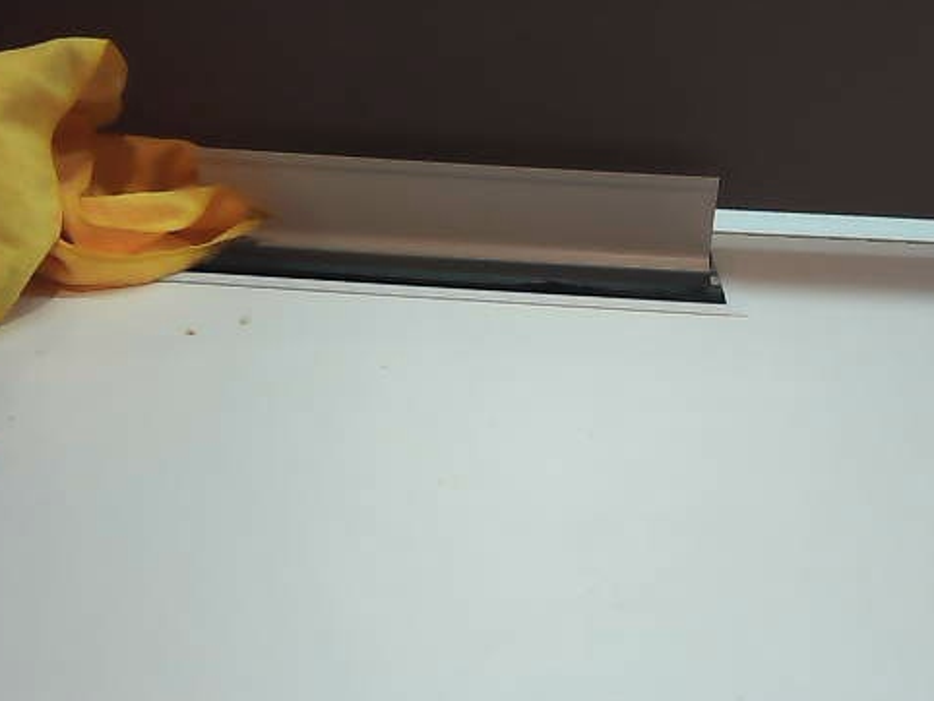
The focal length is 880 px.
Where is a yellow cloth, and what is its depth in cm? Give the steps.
Pixel: (62, 200)
Edges: (49, 41), (90, 285)
Span in the image = √((90 − 49)² + (285 − 41)²) = 247 px
Physical span ≈ 14.4 cm
Depth = focal length × physical span ÷ span in the image = 880 × 14.4 ÷ 247 = 51.3 cm
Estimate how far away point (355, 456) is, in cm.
40.1
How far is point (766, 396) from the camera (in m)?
0.466
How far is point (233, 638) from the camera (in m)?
0.303
